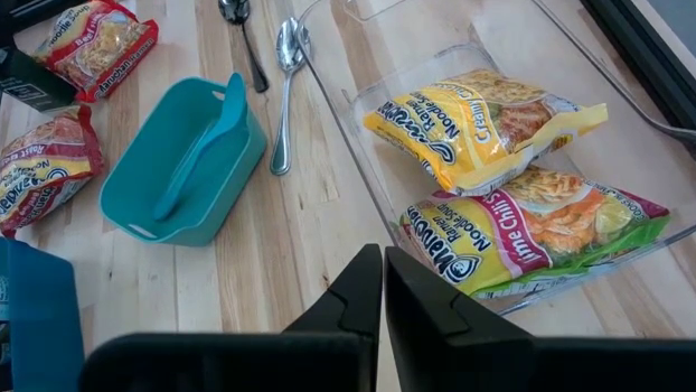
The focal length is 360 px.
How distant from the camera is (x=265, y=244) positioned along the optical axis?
0.34 metres

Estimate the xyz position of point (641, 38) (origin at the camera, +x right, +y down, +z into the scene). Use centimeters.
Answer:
(24.8, -13.3, 30.3)

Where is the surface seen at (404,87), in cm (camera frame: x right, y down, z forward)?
(5.6, -10.7, 35.9)

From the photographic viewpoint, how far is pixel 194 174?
38.8cm

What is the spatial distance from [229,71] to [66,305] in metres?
0.30

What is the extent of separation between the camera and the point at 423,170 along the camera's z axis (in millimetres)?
322

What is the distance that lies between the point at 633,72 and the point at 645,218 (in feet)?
0.65

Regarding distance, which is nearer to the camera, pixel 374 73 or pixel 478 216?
pixel 478 216

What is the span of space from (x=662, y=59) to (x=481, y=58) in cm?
14.0

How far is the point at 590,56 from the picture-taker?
0.32m

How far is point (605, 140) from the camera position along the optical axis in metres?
0.29

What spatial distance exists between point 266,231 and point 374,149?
0.13 metres

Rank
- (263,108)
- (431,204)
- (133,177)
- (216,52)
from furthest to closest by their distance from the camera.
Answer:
(216,52) > (263,108) > (133,177) > (431,204)

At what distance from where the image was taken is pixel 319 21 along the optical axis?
421mm

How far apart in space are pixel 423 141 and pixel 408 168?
8.0 centimetres

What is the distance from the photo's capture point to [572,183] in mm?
212

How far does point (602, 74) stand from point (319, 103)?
0.26 m

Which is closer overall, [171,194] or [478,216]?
[478,216]

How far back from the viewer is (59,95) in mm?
464

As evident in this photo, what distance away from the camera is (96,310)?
0.36 m

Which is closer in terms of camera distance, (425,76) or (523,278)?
(523,278)

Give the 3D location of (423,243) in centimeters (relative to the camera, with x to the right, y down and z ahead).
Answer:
(4.9, 3.1, 23.6)

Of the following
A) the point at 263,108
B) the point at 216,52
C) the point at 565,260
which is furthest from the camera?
the point at 216,52
